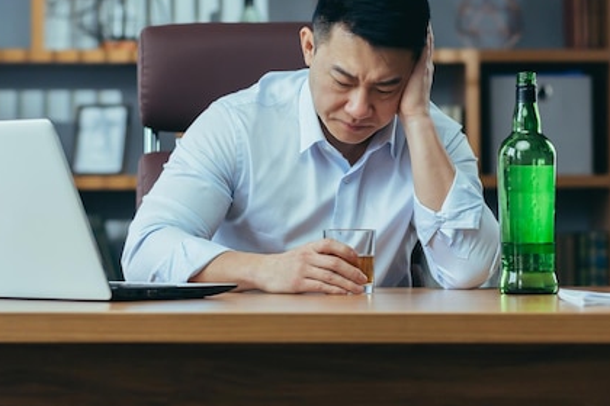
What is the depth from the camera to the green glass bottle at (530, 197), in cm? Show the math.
Opposite edges: (525, 72), (527, 294)
Real size across the view ≈ 25.0 cm
Size in pixels = √((527 − 525)² + (294 − 72)²) = 222 px
Focal length ≈ 1380 px
Distance = focal length × real size ÷ size in pixels = 1380 × 25.0 ÷ 222 = 155.4 cm
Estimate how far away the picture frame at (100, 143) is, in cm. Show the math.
Opposite edges: (100, 104), (100, 174)
Real size across the view ≈ 20.4 cm
Size in pixels = 174 − 104 = 70 px
Distance = focal length × real size ÷ size in pixels = 1380 × 20.4 ÷ 70 = 402.2 cm
